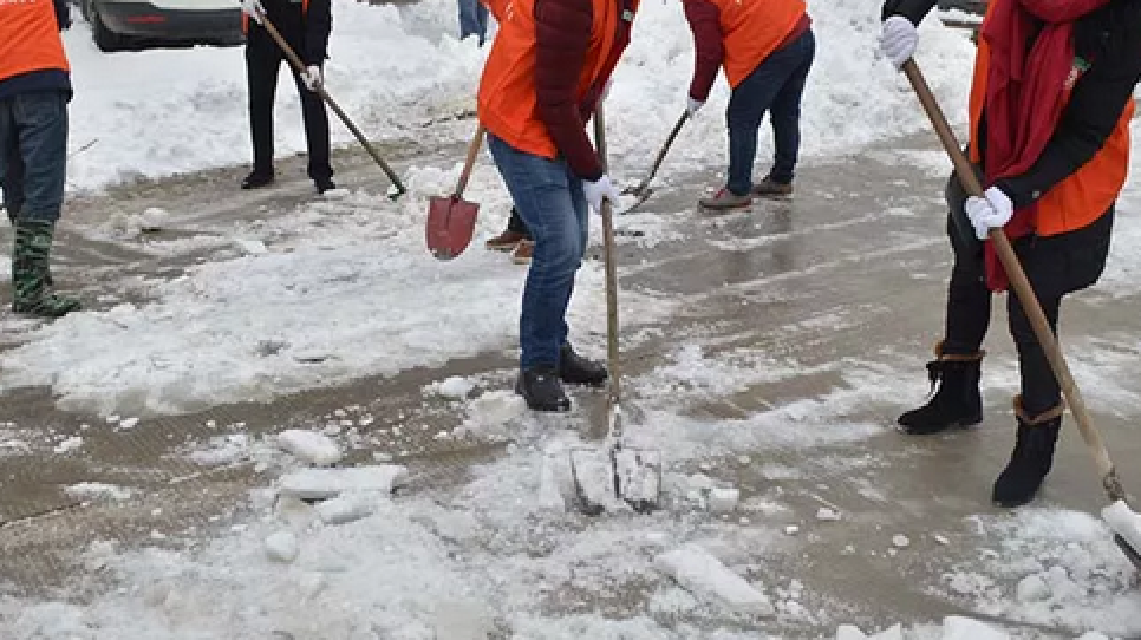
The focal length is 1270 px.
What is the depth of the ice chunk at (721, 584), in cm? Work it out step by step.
Edges: (670, 549), (762, 616)
Physical span ≈ 28.8 cm
Apparent span = √((762 − 670)² + (616 − 549)²) = 114 px
Depth = focal length × physical span / apparent span = 1270 × 28.8 / 114 = 320.8 cm
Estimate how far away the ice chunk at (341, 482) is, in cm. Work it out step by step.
Edges: (276, 486), (403, 480)
Physical span ≈ 37.1 cm
Apparent span = √((403 − 276)² + (486 − 480)²) = 127 px
Depth = focal length × physical span / apparent span = 1270 × 37.1 / 127 = 371.0 cm
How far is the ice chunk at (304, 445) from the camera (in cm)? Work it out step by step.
Edges: (282, 431), (338, 462)
Physical span ≈ 20.0 cm
Apparent span = √((338 − 282)² + (462 − 431)²) = 64 px
Depth = focal length × physical span / apparent span = 1270 × 20.0 / 64 = 396.9 cm
